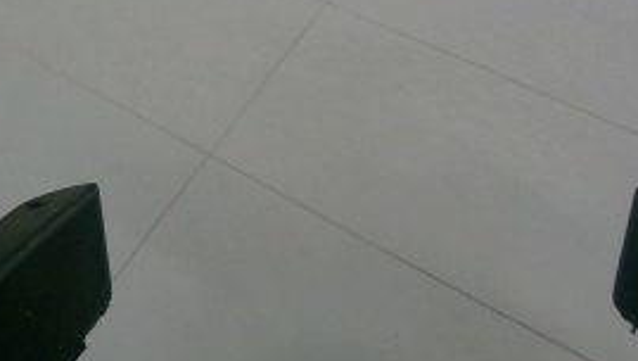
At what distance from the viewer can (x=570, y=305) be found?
0.179m

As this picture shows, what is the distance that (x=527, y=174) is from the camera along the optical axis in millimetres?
200

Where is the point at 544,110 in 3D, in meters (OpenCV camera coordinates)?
(0.092, -0.029, 0.211)

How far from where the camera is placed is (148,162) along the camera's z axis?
0.676ft

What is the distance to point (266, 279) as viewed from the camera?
185 millimetres

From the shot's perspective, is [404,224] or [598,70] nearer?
[404,224]

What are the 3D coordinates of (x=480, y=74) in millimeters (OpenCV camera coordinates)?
(68, -45, 219)

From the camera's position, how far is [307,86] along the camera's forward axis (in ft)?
0.719

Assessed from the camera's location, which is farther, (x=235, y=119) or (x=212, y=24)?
(x=212, y=24)

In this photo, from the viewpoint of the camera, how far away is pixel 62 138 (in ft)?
0.695

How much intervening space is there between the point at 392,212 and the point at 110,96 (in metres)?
0.129

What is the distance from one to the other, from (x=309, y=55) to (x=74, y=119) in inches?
4.08

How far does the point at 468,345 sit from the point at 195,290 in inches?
3.78

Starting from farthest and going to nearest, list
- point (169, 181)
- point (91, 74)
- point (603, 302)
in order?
point (91, 74)
point (169, 181)
point (603, 302)

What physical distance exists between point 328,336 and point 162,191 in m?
0.084

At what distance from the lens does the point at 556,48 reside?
224 mm

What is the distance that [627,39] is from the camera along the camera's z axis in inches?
8.87

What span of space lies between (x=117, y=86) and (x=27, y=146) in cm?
4.4

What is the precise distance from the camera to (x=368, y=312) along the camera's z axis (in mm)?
180

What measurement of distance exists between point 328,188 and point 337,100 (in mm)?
40

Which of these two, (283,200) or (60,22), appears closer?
(283,200)

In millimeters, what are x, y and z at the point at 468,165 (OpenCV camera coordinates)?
(58, -6, 202)

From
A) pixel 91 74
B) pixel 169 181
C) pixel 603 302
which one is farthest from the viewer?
pixel 91 74
